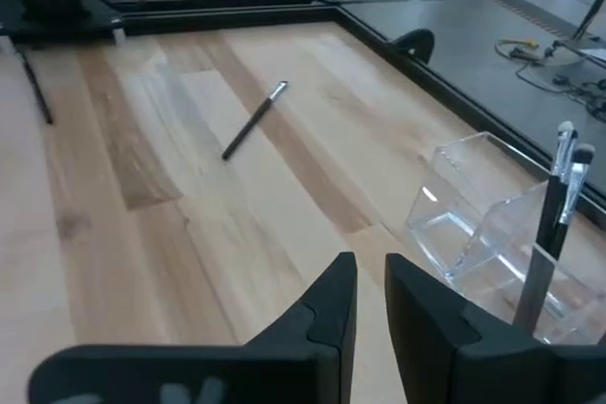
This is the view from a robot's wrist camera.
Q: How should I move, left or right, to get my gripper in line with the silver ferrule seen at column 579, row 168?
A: Right
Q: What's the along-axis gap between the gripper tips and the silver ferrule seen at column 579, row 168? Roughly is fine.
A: Around 13 centimetres
